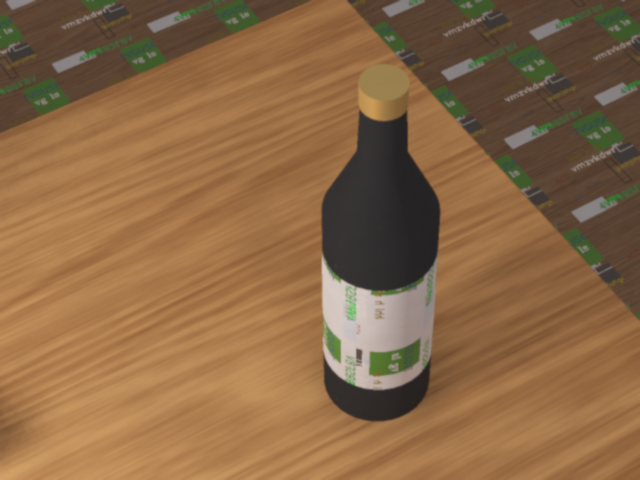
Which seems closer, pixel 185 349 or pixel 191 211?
pixel 185 349

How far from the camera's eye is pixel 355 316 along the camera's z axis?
1.15 metres

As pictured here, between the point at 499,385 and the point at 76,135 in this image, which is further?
the point at 76,135

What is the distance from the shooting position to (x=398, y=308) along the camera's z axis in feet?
3.73

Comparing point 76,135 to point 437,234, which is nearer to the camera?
point 437,234

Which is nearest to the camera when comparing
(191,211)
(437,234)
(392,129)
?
(392,129)

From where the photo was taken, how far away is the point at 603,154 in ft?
8.42

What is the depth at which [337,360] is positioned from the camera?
3.933 feet

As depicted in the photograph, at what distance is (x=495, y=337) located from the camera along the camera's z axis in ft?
4.20

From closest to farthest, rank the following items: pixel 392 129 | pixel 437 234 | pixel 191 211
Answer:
pixel 392 129 < pixel 437 234 < pixel 191 211

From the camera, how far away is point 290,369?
1264mm

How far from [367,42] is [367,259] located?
42.2 centimetres

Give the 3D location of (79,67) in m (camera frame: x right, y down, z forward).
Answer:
(-0.370, -0.265, 2.692)

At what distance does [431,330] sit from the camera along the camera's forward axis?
1196 mm

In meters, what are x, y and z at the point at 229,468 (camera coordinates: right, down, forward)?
(-0.063, 0.158, 1.211)

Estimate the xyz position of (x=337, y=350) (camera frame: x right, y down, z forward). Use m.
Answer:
(0.012, 0.075, 1.190)

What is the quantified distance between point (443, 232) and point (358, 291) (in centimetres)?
23.5

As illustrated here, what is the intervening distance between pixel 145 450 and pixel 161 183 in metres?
0.25

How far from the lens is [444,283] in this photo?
131.3 centimetres

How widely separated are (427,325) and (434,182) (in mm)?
225

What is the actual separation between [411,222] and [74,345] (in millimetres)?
318

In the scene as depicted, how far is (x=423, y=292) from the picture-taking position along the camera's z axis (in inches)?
44.88

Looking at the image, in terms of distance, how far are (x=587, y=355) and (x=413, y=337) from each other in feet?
0.54
